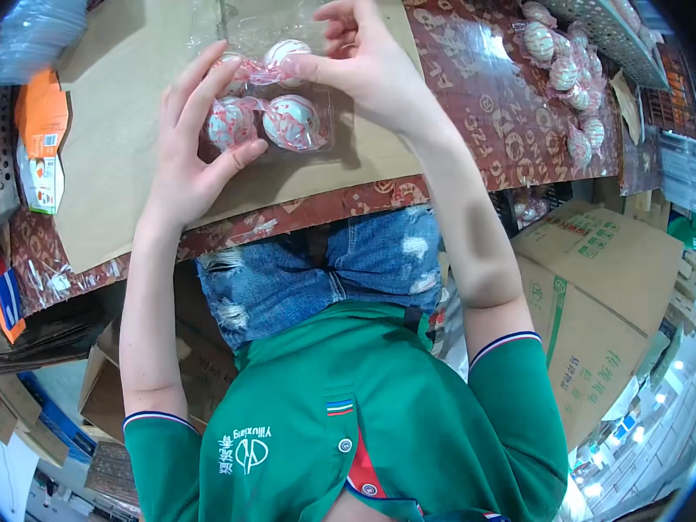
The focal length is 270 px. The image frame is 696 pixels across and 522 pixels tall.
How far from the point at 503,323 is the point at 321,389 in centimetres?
19.3

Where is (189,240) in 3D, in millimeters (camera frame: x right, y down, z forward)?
(-169, -23, 252)

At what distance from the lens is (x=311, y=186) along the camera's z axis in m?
0.25

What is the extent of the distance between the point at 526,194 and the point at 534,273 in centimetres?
31.9

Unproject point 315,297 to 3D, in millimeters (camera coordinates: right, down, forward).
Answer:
(-41, 46, 337)

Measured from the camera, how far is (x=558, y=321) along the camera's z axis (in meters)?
0.44

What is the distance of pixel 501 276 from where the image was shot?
0.23 meters

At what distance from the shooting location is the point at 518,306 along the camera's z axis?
241mm

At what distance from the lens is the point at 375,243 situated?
349 millimetres

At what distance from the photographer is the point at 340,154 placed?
246 mm

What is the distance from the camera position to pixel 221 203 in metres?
0.24

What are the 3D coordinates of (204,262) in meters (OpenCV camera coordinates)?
(-0.176, 0.002, 0.296)

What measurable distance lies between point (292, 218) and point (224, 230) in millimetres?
73

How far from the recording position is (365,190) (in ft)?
0.88

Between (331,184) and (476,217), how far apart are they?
0.460ft

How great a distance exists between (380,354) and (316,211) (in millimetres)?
162

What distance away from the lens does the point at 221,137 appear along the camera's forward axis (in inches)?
6.39
